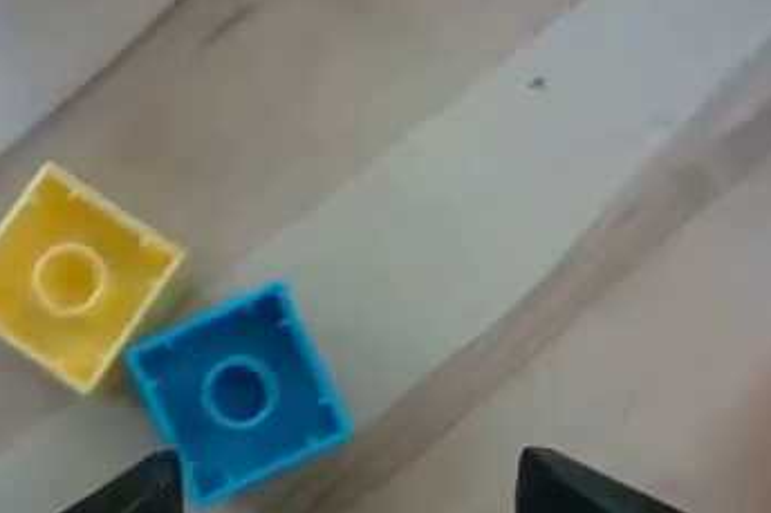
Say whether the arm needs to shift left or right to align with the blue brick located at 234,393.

left

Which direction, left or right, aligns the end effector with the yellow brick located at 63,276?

left

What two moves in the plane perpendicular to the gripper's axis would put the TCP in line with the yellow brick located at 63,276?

left 0.052 m; up 0.022 m

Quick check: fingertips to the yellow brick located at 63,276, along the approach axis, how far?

0.035 m

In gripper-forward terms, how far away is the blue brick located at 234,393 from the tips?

0.027 m

